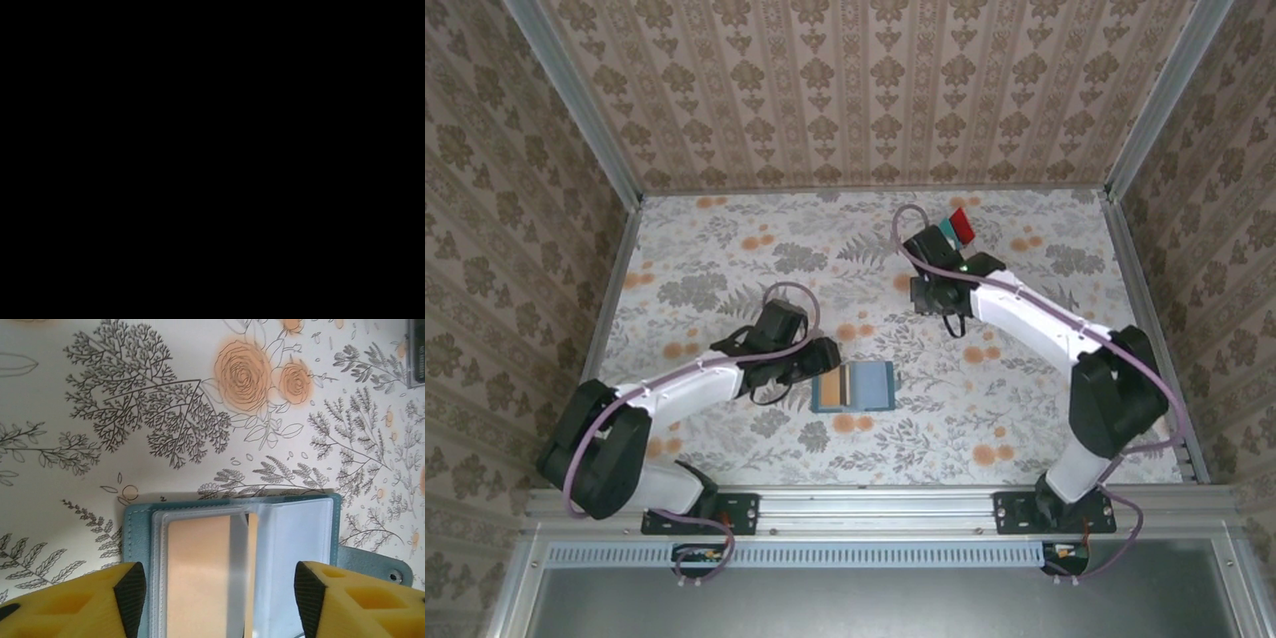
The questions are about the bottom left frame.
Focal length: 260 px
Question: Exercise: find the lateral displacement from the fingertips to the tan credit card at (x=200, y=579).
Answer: 0.4 inches to the left

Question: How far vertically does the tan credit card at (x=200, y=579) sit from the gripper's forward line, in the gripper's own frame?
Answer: 1.3 inches down

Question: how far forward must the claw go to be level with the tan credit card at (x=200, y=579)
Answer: around 1.1 inches

